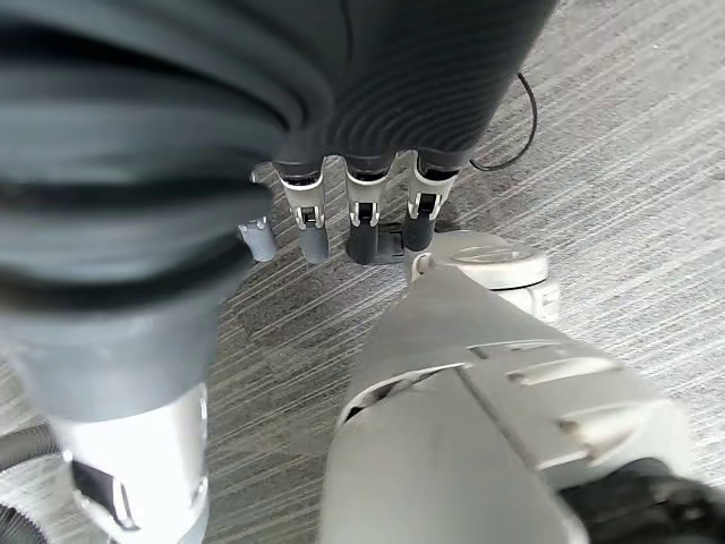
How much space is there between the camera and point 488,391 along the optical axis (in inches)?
5.51

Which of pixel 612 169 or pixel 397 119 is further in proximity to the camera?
pixel 612 169

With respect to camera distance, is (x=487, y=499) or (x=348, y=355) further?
(x=348, y=355)

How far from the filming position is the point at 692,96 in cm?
45.2

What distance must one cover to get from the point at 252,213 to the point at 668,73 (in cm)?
63.8

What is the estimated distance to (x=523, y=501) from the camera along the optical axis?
0.10 meters

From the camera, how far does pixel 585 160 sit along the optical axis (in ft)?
1.62

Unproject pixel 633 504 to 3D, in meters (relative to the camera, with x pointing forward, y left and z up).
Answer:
(0.094, -0.076, -0.057)

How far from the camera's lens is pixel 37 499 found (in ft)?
2.81

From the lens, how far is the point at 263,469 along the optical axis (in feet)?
2.40

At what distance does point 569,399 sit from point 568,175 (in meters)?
0.48

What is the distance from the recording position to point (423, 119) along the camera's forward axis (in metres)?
0.08

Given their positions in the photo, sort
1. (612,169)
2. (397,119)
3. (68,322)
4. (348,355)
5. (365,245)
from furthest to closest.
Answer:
(348,355) → (612,169) → (365,245) → (397,119) → (68,322)

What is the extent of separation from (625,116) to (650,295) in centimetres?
25.0

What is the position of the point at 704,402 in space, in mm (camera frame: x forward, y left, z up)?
(527, -533, -167)

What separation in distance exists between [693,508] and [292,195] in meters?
0.15

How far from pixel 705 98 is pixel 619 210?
0.17 m

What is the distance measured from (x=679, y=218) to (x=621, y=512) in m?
0.57

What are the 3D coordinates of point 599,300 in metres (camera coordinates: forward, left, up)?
(0.529, -0.374, -0.015)

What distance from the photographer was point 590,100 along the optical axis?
47.7 centimetres

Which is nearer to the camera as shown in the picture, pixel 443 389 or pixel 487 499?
pixel 487 499

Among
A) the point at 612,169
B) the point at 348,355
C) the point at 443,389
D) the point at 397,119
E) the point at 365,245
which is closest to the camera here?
the point at 397,119

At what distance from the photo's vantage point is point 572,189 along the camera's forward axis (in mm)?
504
